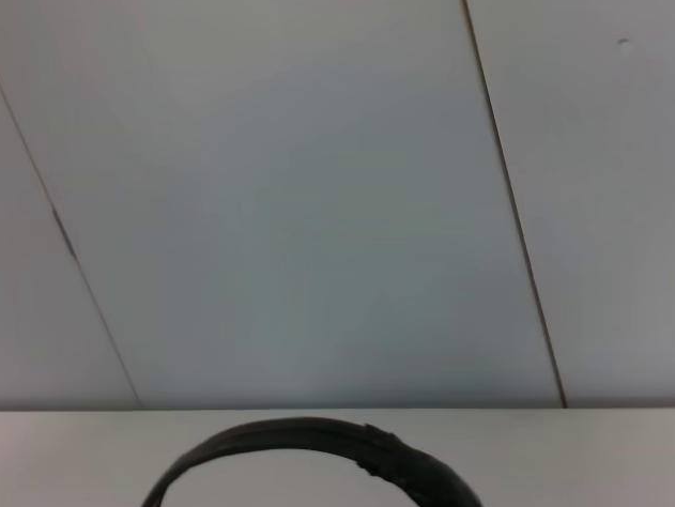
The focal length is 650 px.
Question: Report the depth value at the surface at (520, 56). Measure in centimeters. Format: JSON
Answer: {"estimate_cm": 35.8}

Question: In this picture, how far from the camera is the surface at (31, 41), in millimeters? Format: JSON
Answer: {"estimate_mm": 515}

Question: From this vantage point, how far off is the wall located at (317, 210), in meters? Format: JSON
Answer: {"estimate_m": 0.458}

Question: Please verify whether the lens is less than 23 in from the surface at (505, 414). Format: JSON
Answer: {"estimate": true}

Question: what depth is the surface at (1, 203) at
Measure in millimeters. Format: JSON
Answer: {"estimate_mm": 610}

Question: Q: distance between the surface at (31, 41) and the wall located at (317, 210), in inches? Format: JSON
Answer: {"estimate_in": 10.6}

